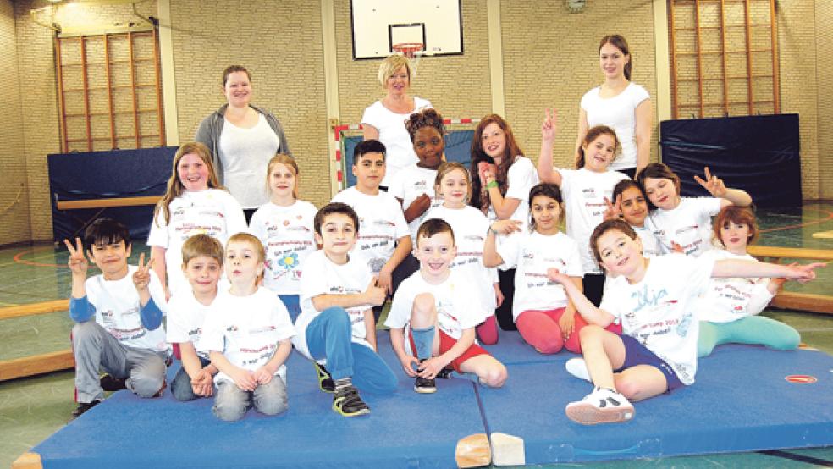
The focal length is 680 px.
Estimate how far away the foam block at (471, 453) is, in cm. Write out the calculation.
Opposite edges: (455, 451), (491, 451)
Real size ≈ 13.7 cm
Size in pixels = 491 − 455 = 36 px
Distance from the camera = focal length × real size / size in pixels = 680 × 13.7 / 36 = 258.8 cm
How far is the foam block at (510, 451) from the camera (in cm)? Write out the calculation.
Opposite edges: (491, 449), (524, 449)
Real size ≈ 12.5 cm
Size in pixels = 524 − 491 = 33 px
Distance from the camera = focal length × real size / size in pixels = 680 × 12.5 / 33 = 257.6 cm
